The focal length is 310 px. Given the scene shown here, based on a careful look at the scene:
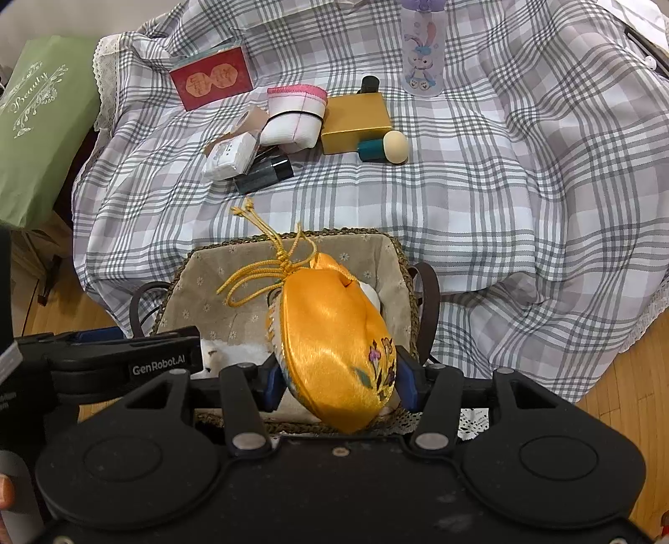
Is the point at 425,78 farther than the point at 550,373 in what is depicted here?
Yes

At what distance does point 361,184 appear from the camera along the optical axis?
32.4 cm

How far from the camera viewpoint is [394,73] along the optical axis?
0.454 meters

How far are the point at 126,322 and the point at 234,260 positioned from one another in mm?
234

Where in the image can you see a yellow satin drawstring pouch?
(335, 339)

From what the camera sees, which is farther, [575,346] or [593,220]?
[575,346]

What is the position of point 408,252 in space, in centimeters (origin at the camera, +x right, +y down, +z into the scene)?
(6.3, -2.4, 30.2)

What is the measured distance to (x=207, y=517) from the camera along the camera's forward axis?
0.114 feet

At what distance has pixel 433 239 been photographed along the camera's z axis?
0.301 meters

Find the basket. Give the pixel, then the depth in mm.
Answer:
(292, 239), 315 mm

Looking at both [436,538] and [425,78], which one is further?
[425,78]

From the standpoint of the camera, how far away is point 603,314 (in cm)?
22.0

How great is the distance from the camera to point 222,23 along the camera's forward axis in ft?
1.336

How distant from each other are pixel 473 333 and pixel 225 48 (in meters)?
0.593

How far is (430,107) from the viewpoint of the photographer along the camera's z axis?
39.4cm

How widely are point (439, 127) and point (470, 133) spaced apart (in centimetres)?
4.4

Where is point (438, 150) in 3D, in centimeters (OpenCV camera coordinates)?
(11.6, -15.5, 34.9)

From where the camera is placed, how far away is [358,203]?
31.7 cm

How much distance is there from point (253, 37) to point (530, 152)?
1.663 ft
